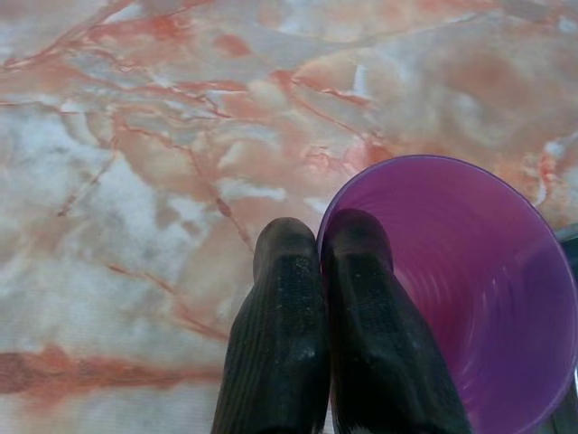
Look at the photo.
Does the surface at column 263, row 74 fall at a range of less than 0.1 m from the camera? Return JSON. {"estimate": false}
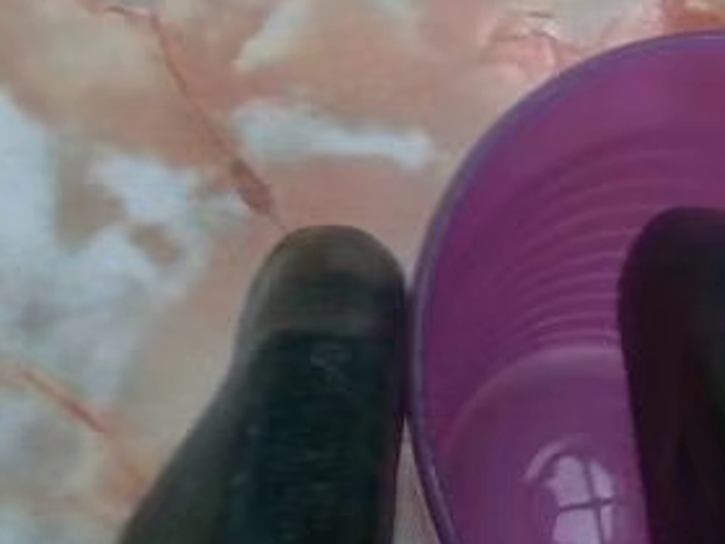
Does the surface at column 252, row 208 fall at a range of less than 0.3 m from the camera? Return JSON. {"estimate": true}
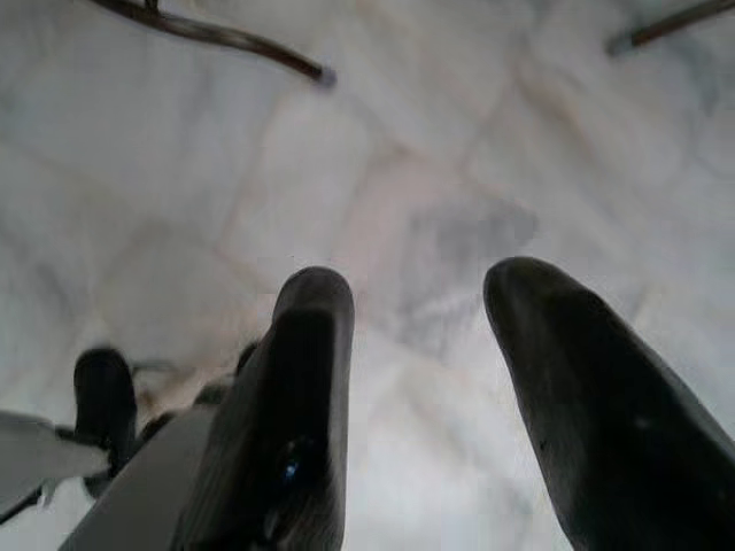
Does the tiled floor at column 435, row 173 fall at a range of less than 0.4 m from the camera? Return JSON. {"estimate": false}
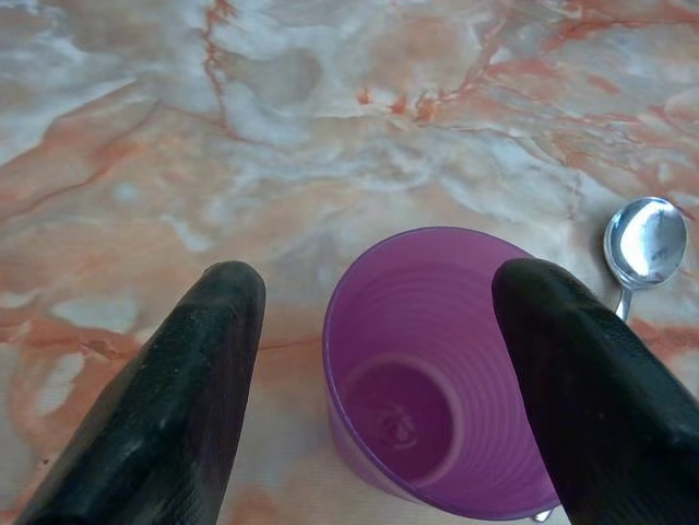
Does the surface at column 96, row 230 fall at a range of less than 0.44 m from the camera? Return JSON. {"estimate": true}
